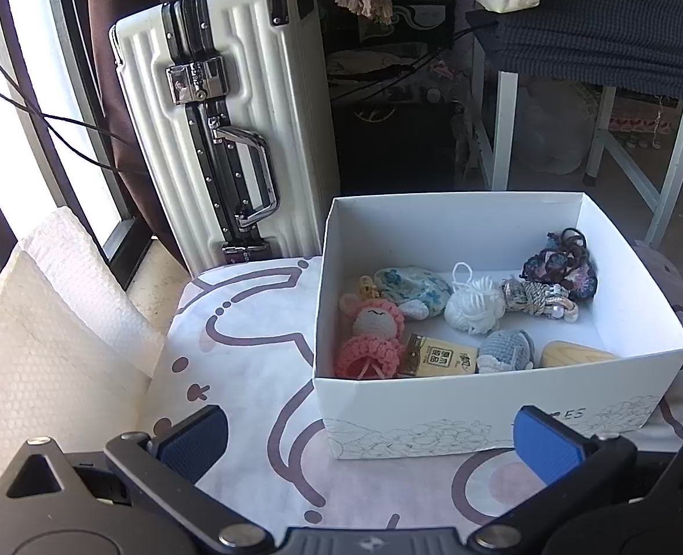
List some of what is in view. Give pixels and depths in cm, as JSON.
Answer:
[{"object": "white shoe box", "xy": [488, 422], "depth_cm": 32.2}, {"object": "small printed card box", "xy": [439, 355], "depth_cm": 41.5}, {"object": "white yarn ball", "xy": [474, 300], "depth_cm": 44.3}, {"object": "white ribbed suitcase", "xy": [226, 117], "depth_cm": 48.3}, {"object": "pink crochet doll", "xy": [372, 335], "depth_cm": 39.2}, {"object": "patterned cushion", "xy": [244, 344], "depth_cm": 49.4}]

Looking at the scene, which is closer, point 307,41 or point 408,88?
point 307,41

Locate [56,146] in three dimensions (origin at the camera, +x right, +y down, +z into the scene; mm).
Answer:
(-371, -176, 460)

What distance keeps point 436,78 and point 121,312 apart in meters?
0.804

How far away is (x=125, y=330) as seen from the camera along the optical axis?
471 millimetres

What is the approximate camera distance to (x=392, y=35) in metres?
1.087

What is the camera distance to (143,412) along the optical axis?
17.41 inches

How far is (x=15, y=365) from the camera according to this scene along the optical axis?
0.279 metres

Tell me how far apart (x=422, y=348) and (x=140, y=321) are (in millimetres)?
337

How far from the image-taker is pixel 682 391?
362 mm

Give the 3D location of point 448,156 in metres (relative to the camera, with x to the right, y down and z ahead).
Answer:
(0.219, -0.255, 0.867)

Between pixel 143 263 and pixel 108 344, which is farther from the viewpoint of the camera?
pixel 143 263

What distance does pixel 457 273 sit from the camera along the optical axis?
541 mm

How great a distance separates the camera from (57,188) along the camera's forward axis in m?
0.458

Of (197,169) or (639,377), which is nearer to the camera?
(639,377)

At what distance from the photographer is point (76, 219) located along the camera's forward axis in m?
0.361

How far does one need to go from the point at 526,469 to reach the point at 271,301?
0.351 metres

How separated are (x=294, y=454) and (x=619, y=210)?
0.923 m
